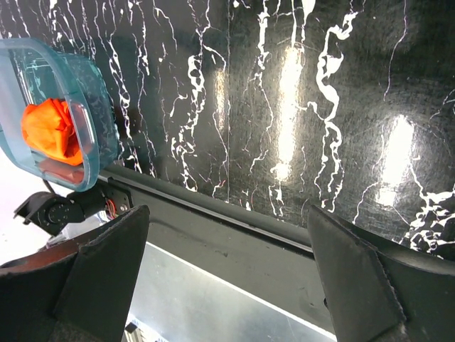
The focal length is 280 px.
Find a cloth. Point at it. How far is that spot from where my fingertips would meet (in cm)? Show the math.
Where the fingertips would meet: pixel (227, 210), depth ~ 14.9 cm
Cloth: pixel (47, 127), depth ~ 49.6 cm
Forward = object depth - fingertip depth = 49.6 - 14.9 = 34.7 cm
Right of the fingertips ~ -32.7 cm
Down from the fingertips ~ -10.2 cm
Total distance = sqrt(forward**2 + right**2 + down**2) = sqrt(34.7**2 + (-32.7)**2 + (-10.2)**2) = 48.8 cm
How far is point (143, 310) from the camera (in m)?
0.74
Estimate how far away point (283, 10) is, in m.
0.27
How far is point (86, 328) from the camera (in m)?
0.09
